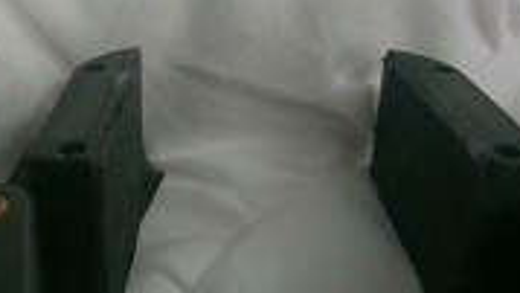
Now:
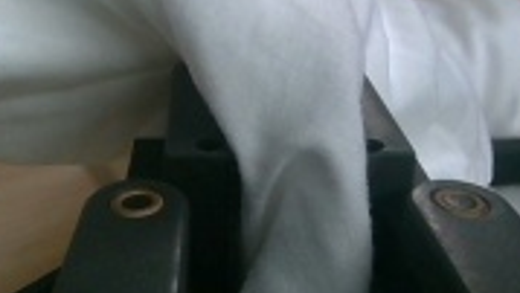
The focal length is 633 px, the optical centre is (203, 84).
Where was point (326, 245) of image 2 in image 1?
moved
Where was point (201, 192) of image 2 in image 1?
on the gripper
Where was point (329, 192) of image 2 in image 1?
moved
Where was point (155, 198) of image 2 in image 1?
on the gripper
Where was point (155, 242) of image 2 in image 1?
on the gripper
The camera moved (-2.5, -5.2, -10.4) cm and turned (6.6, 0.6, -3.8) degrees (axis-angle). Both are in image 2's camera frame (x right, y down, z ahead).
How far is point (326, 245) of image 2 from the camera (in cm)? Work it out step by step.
In image 1: it moved, so can't triangulate
Depth by eye ~ 7.7 cm
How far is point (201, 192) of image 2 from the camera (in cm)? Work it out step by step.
In image 1: it moves with the camera, so can't triangulate
Depth by eye ~ 8.2 cm
